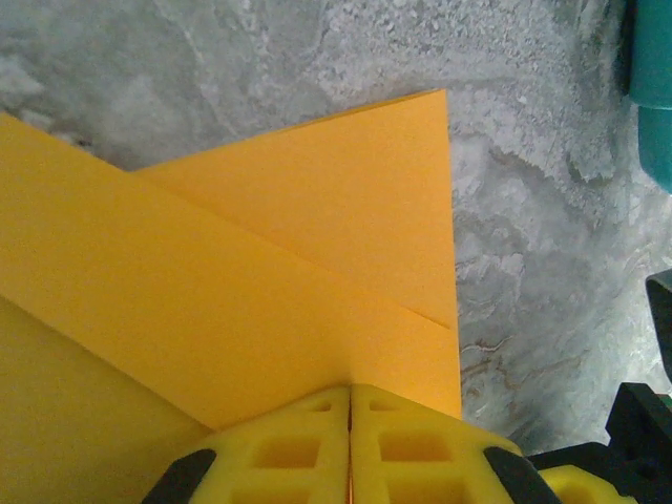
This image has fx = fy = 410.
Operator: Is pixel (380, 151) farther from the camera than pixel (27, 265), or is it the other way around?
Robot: pixel (380, 151)
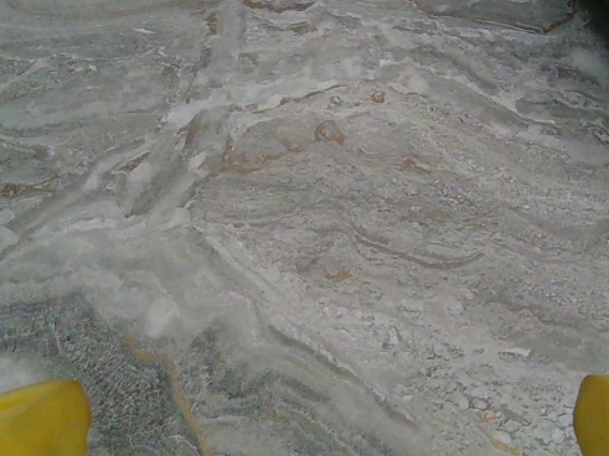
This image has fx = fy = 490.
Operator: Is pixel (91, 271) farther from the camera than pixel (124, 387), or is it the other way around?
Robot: pixel (91, 271)
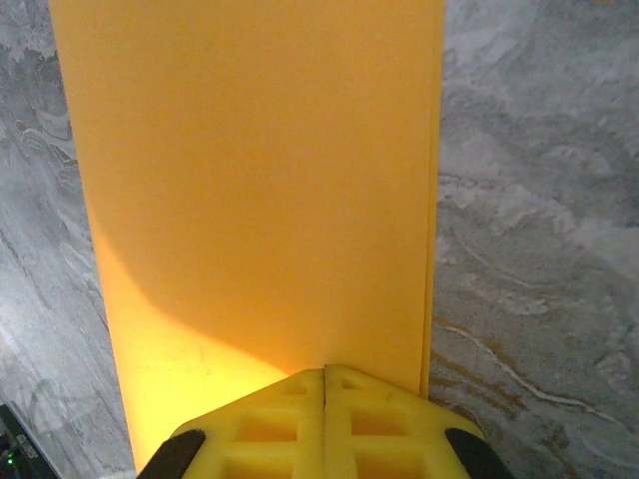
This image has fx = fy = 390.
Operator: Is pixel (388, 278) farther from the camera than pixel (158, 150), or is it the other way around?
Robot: pixel (158, 150)
